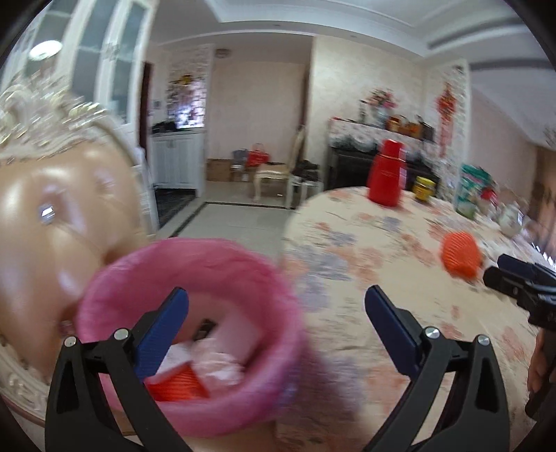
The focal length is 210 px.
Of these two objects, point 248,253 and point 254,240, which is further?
point 254,240

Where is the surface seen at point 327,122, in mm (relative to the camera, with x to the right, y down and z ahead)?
(648, -1367, 2474)

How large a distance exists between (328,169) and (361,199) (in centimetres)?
189.2

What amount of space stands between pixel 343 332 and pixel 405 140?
2792 mm

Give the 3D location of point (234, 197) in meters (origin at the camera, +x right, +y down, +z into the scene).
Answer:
(-0.635, -0.466, 3.118)

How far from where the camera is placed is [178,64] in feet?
7.736

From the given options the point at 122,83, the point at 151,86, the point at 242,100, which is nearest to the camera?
the point at 122,83

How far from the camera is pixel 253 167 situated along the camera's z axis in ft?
12.509

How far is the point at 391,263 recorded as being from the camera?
0.352m

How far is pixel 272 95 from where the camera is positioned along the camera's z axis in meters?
3.451

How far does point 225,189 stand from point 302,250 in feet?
10.751

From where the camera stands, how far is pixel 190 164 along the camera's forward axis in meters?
2.807

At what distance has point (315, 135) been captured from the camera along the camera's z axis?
255.1cm

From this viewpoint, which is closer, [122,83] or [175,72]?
[122,83]

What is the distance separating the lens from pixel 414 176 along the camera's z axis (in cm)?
227.0

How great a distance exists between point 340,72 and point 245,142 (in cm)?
223.4

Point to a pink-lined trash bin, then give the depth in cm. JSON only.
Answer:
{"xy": [195, 271], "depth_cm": 29.6}

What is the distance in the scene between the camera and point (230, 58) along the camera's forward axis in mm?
2902

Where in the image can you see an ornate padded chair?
(52, 216)
